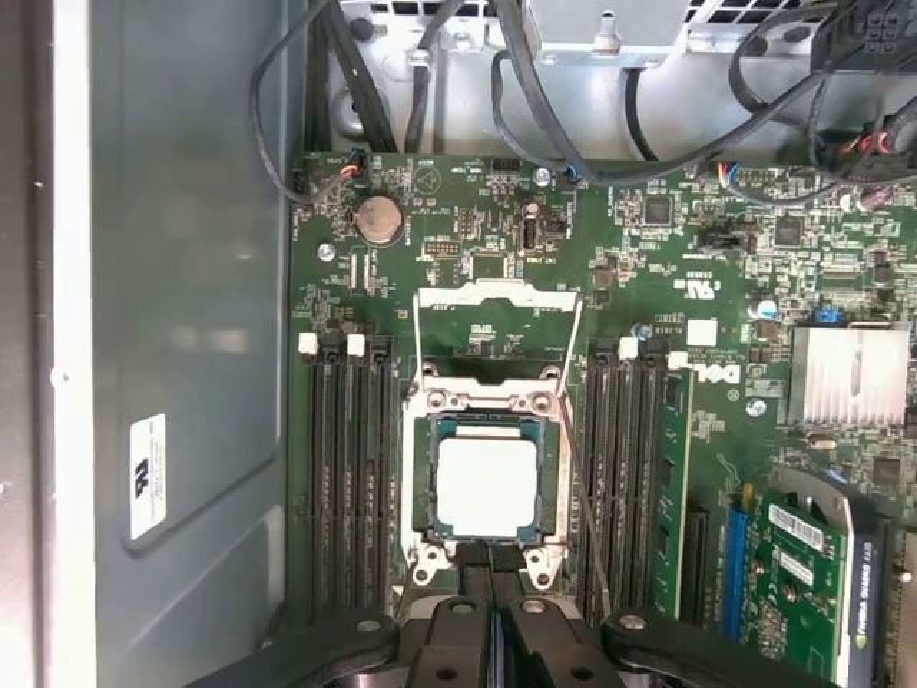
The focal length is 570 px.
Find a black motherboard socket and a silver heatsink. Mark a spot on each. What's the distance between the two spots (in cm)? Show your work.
Black motherboard socket: at (434, 456), depth ~ 25.7 cm
Silver heatsink: at (853, 371), depth ~ 24.6 cm
Offset in the image plane ~ 18.8 cm
Depth offset = 25.7 - 24.6 = 1.1 cm
Total distance = sqrt(offset in the image plane**2 + depth offset**2) = sqrt(18.8**2 + 1.1**2) = 18.8 cm
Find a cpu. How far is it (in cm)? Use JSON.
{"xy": [487, 482], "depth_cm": 25.4}
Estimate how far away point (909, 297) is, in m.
0.254
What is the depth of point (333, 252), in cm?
25.7
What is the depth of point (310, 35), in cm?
26.5
